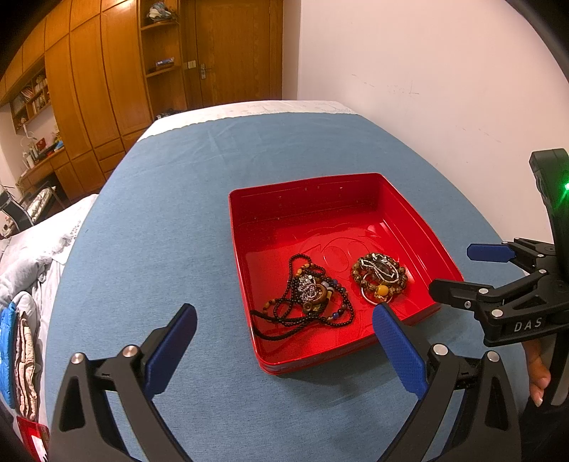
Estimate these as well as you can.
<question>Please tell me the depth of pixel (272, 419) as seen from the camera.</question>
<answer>164 millimetres</answer>
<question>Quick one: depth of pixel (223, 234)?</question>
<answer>325 millimetres</answer>
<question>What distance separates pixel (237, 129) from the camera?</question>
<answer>636 millimetres</answer>
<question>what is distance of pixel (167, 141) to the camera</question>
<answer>601 millimetres</answer>
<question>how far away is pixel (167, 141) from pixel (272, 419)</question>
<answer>773 millimetres</answer>
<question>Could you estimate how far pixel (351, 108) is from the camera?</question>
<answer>990 millimetres</answer>
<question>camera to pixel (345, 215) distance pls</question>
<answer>360 millimetres</answer>
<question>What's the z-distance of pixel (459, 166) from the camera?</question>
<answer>489 millimetres</answer>
